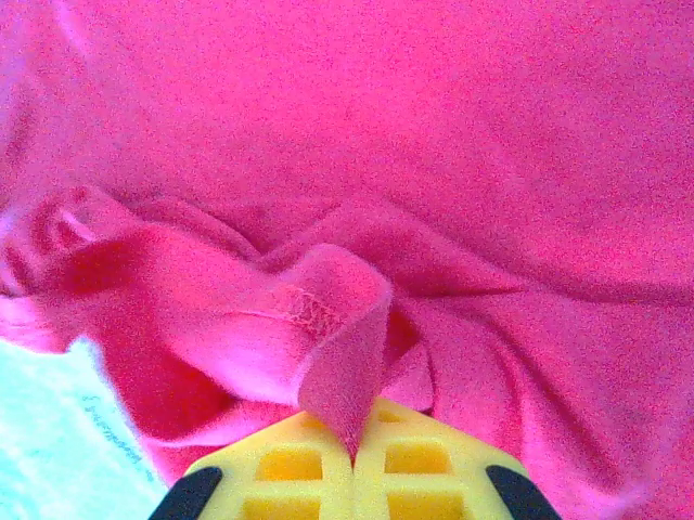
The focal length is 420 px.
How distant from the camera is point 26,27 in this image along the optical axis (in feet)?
0.980

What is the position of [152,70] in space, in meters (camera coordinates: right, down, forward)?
(-0.119, -0.115, 0.254)

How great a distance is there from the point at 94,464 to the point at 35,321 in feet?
0.402

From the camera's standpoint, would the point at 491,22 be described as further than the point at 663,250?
Yes

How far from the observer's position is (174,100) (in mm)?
249

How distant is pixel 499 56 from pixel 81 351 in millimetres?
309

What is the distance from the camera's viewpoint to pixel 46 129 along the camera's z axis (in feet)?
0.968

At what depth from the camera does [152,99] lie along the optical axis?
255 millimetres

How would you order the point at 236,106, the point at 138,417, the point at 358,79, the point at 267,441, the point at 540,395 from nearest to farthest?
the point at 267,441 → the point at 540,395 → the point at 138,417 → the point at 358,79 → the point at 236,106

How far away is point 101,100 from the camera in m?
0.272

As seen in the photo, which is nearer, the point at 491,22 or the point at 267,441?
the point at 267,441

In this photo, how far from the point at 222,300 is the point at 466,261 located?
0.343 feet

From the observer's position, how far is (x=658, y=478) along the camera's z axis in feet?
0.477

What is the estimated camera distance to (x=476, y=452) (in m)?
0.067

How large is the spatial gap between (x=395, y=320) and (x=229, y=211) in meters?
0.117

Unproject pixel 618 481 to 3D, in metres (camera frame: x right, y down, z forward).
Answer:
(0.090, 0.073, 0.139)

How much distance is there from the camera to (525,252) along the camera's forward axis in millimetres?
170

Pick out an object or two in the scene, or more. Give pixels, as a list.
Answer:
- t-shirt (335, 325)
